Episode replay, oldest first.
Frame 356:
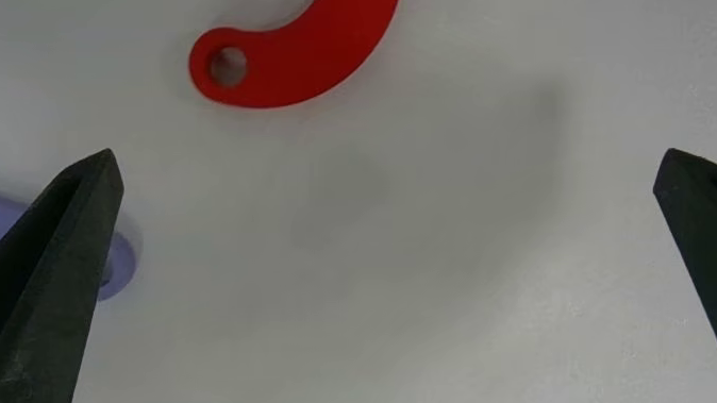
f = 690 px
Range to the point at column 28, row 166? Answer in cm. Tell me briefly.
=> Approximately 17.2 cm.
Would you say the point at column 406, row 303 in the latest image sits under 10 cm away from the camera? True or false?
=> false
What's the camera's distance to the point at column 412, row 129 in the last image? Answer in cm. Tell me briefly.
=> About 16.8 cm.
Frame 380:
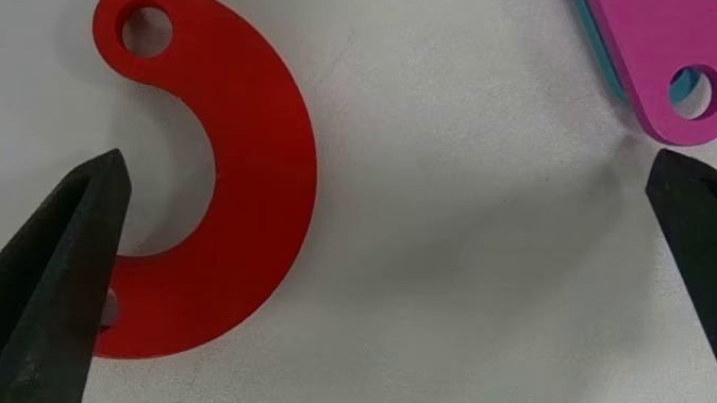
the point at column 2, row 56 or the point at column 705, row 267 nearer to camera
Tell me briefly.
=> That would be the point at column 705, row 267.
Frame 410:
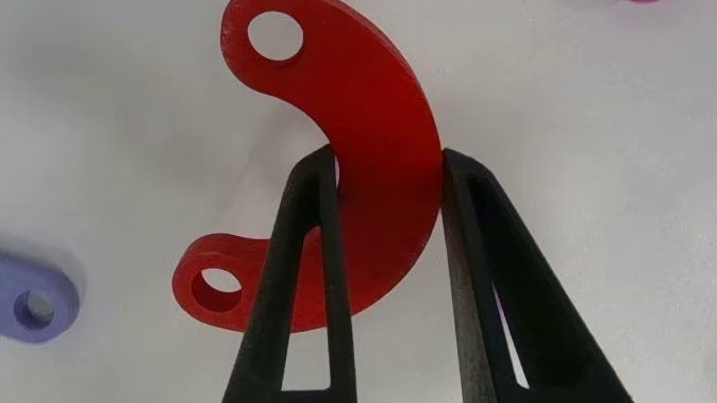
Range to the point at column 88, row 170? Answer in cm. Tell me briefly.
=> 16.8 cm.
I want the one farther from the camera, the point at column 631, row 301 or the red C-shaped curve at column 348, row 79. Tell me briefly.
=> The point at column 631, row 301, by depth.
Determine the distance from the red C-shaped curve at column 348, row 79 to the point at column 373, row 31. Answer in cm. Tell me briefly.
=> ~0.9 cm
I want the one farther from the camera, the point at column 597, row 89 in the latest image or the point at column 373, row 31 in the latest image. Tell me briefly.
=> I'd go with the point at column 597, row 89 in the latest image.
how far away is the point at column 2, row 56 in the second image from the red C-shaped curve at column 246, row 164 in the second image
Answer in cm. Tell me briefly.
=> 5.0 cm
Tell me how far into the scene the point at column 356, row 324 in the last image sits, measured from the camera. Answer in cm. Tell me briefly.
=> Around 17.0 cm.
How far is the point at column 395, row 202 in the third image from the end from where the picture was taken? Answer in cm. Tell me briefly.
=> The depth is 17.1 cm.
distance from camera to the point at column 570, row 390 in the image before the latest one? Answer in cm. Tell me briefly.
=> Its depth is about 13.4 cm.
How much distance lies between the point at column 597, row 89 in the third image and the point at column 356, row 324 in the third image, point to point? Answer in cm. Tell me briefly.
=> Approximately 8.0 cm.
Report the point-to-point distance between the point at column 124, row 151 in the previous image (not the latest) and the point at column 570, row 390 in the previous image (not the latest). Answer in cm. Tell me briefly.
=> Around 9.7 cm, point to point.
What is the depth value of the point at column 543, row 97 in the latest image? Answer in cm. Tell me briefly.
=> Close to 16.3 cm.
